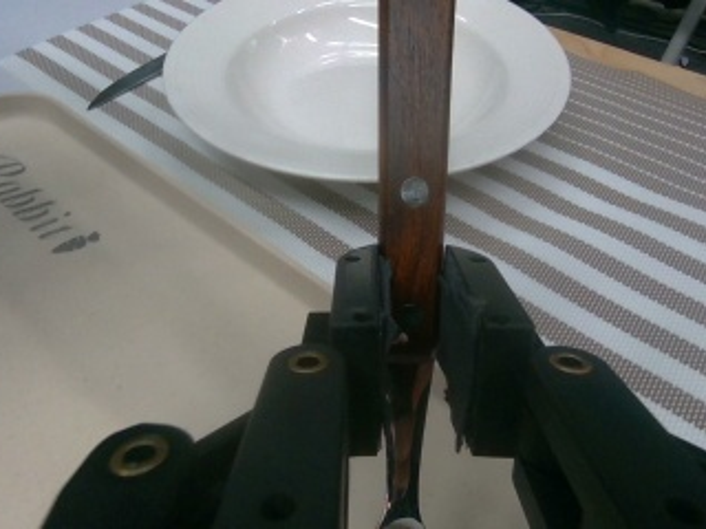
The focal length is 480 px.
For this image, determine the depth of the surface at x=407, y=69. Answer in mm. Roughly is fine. approx. 80 millimetres
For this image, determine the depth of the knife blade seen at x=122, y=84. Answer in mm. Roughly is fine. approx. 300 millimetres
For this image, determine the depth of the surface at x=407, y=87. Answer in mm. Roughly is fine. approx. 81 millimetres
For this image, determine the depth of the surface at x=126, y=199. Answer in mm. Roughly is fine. approx. 233 millimetres
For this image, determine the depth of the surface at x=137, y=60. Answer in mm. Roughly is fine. approx. 320 millimetres
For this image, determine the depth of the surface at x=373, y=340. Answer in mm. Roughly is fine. approx. 73 millimetres
